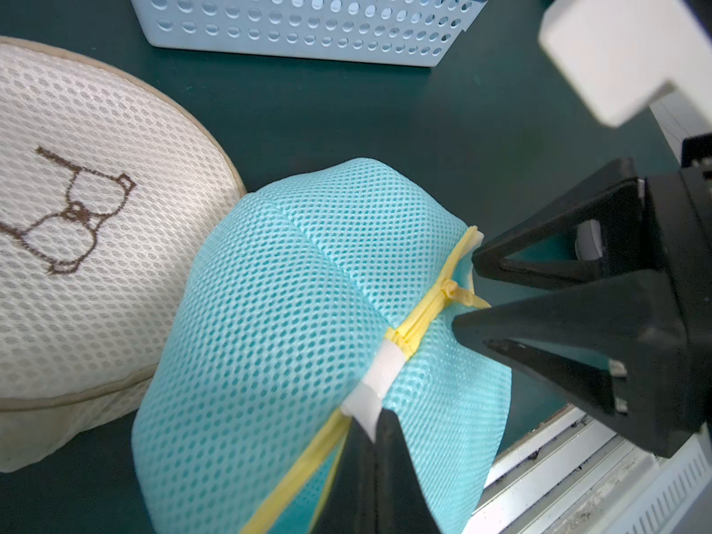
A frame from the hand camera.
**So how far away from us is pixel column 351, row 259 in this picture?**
12.2 cm

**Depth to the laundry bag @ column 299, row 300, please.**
10.8 cm

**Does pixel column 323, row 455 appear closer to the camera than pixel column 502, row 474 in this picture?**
yes

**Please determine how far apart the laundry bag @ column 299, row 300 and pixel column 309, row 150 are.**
17.5 cm

